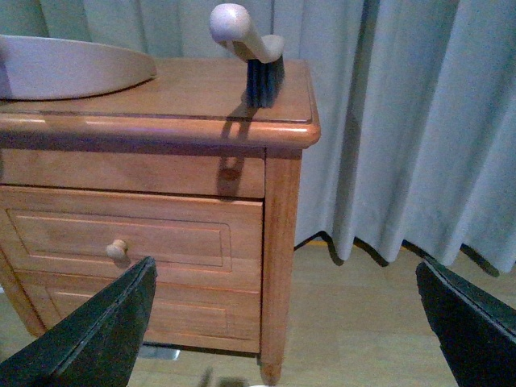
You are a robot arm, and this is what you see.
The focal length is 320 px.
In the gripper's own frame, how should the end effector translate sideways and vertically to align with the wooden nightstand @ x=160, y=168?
You'd move 119 millimetres to the left and 83 millimetres down.
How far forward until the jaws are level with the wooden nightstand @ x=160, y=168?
Around 251 millimetres to go.
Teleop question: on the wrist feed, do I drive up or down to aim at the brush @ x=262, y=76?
Needs to go up.
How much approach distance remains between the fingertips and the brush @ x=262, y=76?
Approx. 284 millimetres.
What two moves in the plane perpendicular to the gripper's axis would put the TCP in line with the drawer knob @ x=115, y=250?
In the gripper's frame, pointing the fingers straight at the drawer knob @ x=115, y=250 calls for a shift of 198 millimetres to the left and 203 millimetres down.
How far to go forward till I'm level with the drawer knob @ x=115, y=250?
It's 255 millimetres.
